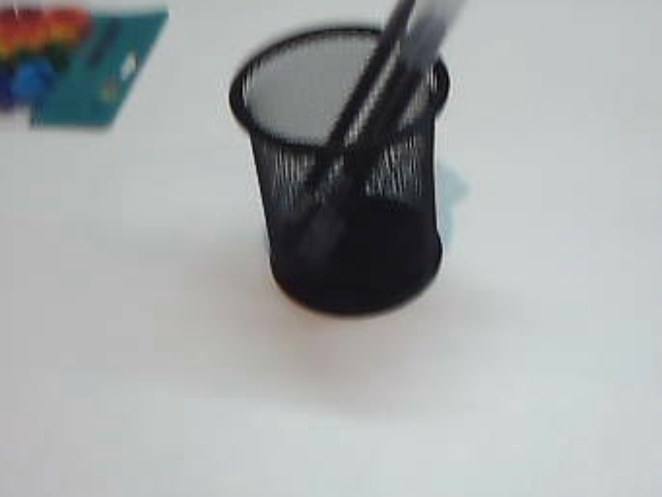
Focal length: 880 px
(1) Which is closer to the camera if you compare the point at <530, 150> and the pen container at <342, 181>? Reply in plain English.
Solution: For the point at <530, 150> versus the pen container at <342, 181>, closer to the camera is the pen container at <342, 181>.
(2) Report the depth value at the point at <32, 8>. Reply in plain English.
Solution: The point at <32, 8> has a depth from the camera of 0.608 metres.
(3) Is the gap between the camera and the point at <639, 344> smaller than 0.15 metres? Return a boolean.
Solution: false
(4) Out of the point at <109, 152> and the point at <360, 422>, which is closer in? Reply in plain English.
Solution: From the camera's viewpoint, the closer of the point at <109, 152> and the point at <360, 422> is the point at <360, 422>.
(5) How far do you reckon the point at <179, 400> is from the pen container at <342, 181>? Reply in plain English.
Solution: The pen container at <342, 181> lies at a distance from the point at <179, 400> of about 0.118 metres.
(6) I'd like to know the distance between the point at <32, 8> and the point at <639, 344>. Reply in plain English.
Solution: Taking depth into account, the point at <32, 8> and the point at <639, 344> are 0.454 metres apart.
(7) If I'm looking through this camera, how far away is the point at <179, 400>? Reply in plain English.
Solution: Measured from the camera, the point at <179, 400> is 0.378 metres away.
(8) Looking at this photo, what's the depth of the point at <212, 191>? Reply in plain English.
Solution: In this image, the depth of the point at <212, 191> is roughly 0.476 metres.
